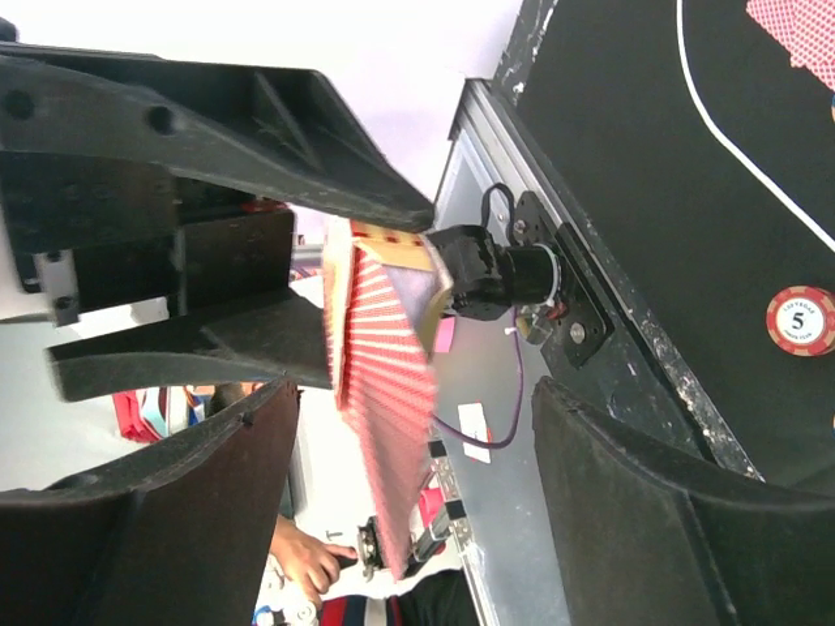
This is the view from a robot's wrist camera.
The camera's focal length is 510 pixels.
**Question:** fingertips to the red chip, forward component along the approach axis only?
**Answer:** About 0.109 meters, forward only.

**Question:** Left or right of the claw is the red chip?
**Answer:** My answer: right.

